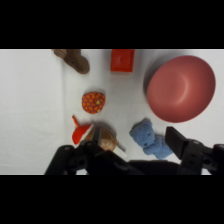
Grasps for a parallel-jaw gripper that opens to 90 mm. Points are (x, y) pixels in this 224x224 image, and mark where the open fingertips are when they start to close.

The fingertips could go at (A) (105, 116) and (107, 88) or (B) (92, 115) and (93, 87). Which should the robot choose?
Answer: B

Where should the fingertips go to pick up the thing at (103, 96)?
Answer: [[80, 93], [105, 109]]

